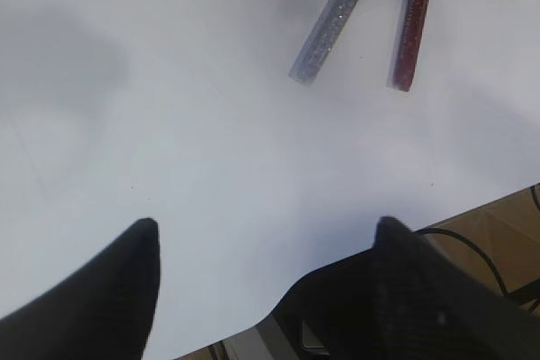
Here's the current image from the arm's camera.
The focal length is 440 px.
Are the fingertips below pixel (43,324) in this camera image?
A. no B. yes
A.
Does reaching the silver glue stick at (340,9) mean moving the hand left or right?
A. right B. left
A.
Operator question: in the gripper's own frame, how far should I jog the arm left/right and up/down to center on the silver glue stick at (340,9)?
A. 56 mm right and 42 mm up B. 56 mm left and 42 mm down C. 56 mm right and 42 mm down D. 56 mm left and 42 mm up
A.
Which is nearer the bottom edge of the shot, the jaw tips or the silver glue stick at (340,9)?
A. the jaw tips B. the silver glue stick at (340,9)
A.
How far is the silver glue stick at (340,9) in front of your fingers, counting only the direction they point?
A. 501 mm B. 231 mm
B.
